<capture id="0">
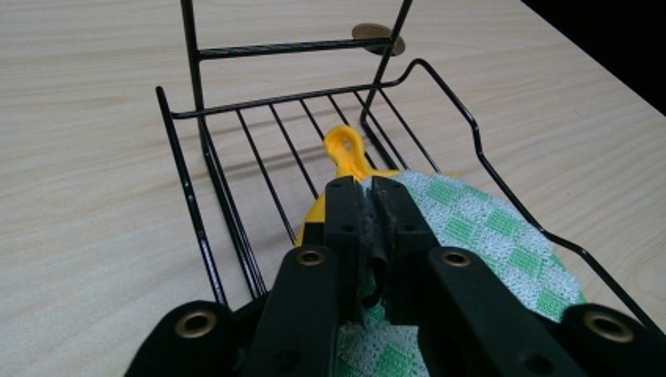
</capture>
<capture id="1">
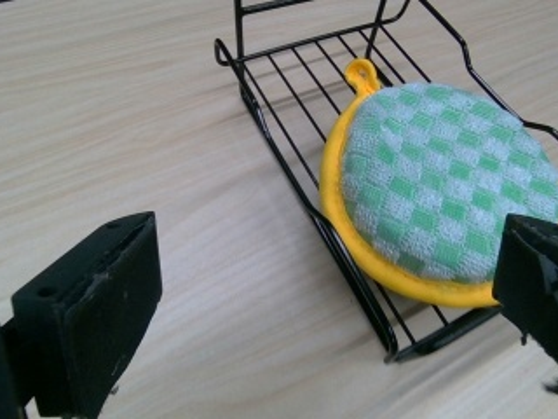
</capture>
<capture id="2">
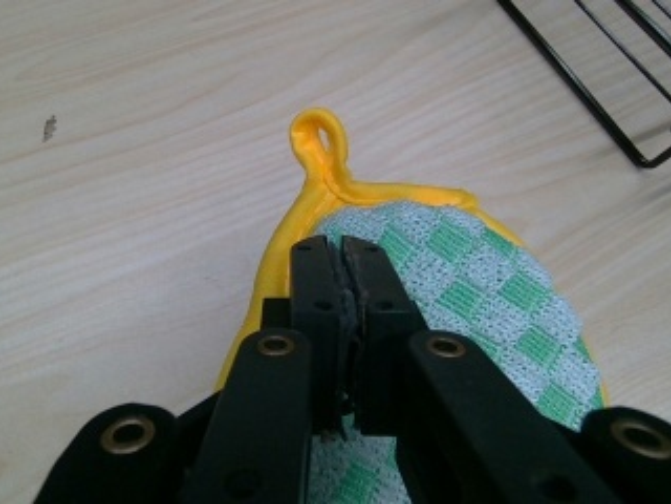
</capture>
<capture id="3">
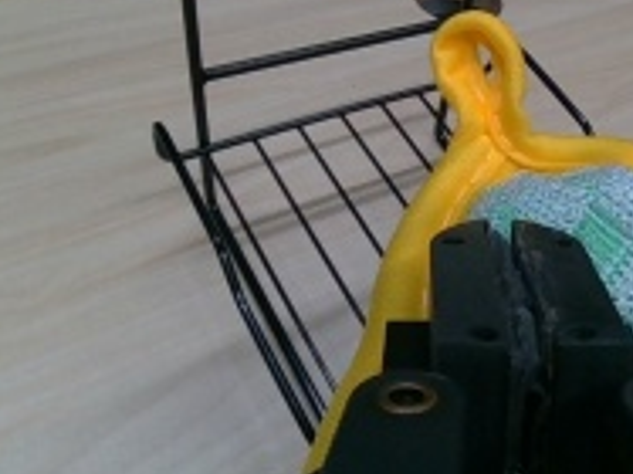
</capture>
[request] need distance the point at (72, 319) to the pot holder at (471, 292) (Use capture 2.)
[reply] 16.1 cm
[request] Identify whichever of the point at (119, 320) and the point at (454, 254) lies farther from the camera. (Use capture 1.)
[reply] the point at (454, 254)
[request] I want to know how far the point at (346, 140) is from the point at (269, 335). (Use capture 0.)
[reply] 10.7 cm
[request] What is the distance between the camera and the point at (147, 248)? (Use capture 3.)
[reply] 28.4 cm
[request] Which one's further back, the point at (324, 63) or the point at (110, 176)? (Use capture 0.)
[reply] the point at (324, 63)
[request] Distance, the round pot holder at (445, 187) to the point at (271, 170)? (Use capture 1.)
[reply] 11.1 cm
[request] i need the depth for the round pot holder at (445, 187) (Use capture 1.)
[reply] 16.3 cm
